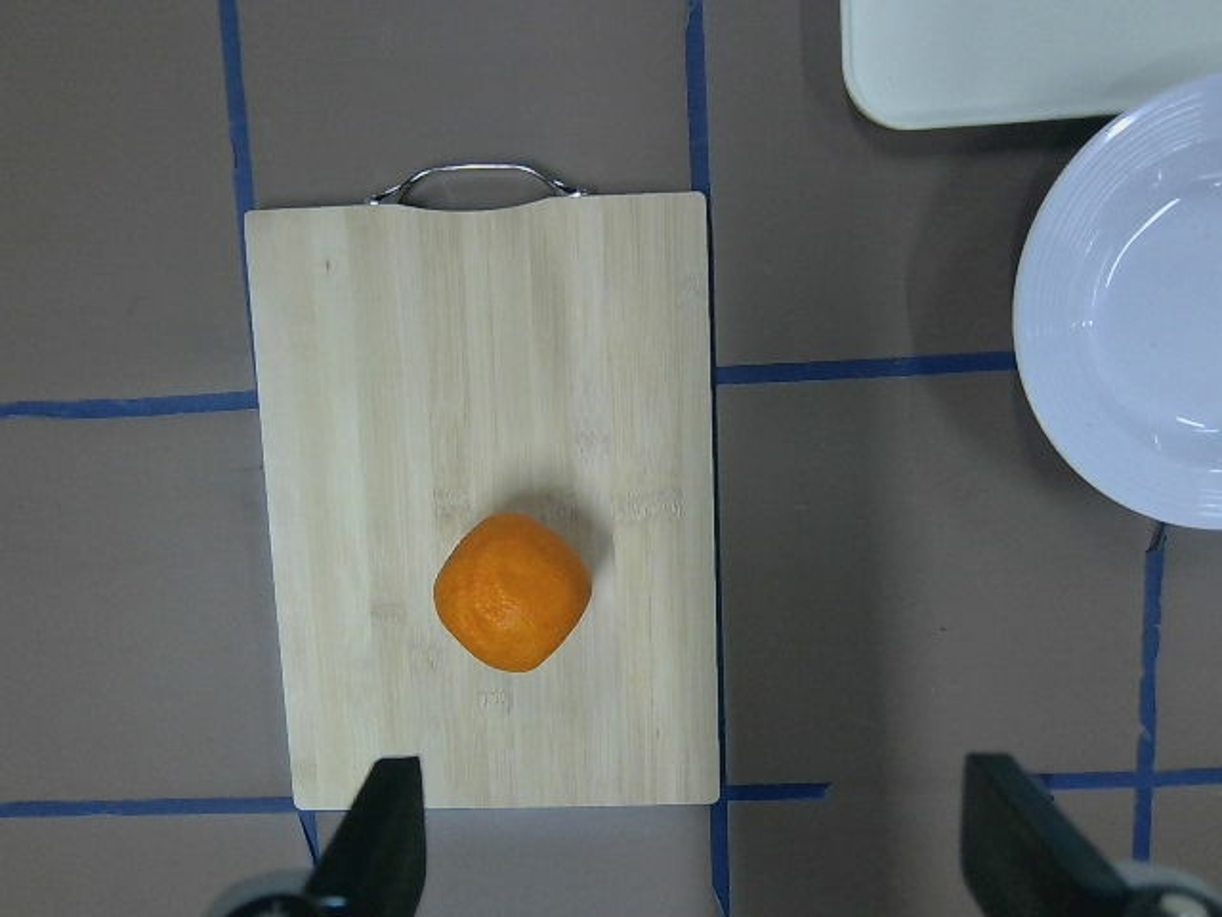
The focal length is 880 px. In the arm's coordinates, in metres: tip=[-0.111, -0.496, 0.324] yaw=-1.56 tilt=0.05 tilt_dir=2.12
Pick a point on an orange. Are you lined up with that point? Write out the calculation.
Orange: pixel (512, 595)
Going straight down, the gripper lands at: (663, 494)
Error right in the image: about -0.071 m
Error up in the image: about -0.037 m
Image right, in the arm's axes = (cos(yaw), sin(yaw)) = (cos(-1.56), sin(-1.56)) = (0.011, -1.000)
Image up, in the arm's axes = (-sin(yaw), cos(yaw)) = (1.000, 0.011)
Move = error right * image right + error up * image up = -0.071 * (0.011, -1.000) + (-0.037) * (1.000, 0.011) = (-0.038, 0.071) m
New position = tip + move = (-0.111, -0.496) + (-0.038, 0.071) = (-0.149, -0.425) m
Distance to move = sqrt((-0.038)^2 + 0.071^2) = 0.081 m
Lined up (within 0.02 m)? 0.081 >= 0.02, so no
